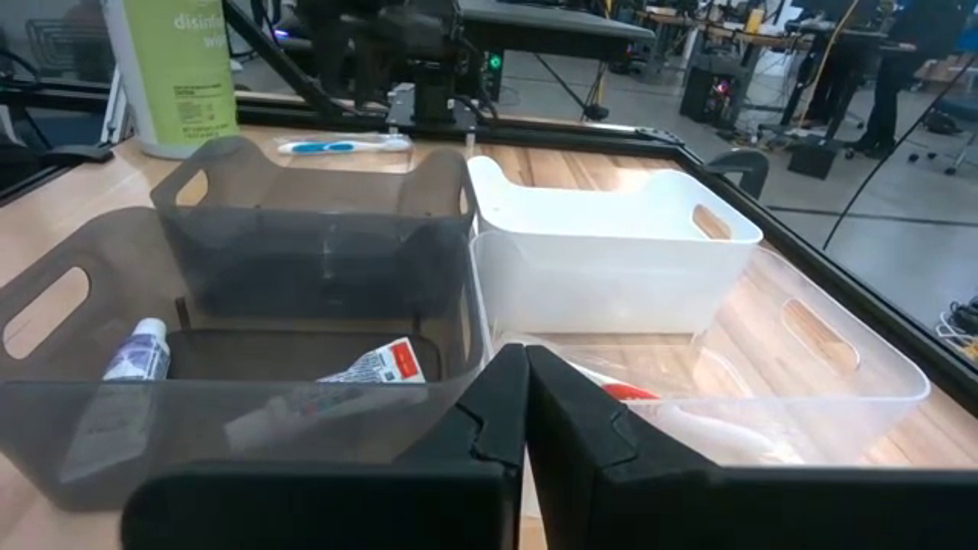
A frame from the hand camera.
Question: how far do the fingers have to go forward to get to the grey translucent plastic bin seen at (249,358)
Measure in mm.
Answer: Roughly 168 millimeters.

Question: Work out how far left or right the grey translucent plastic bin seen at (249,358) is from the claw. Measure in mm.
Answer: Around 154 millimeters to the left.

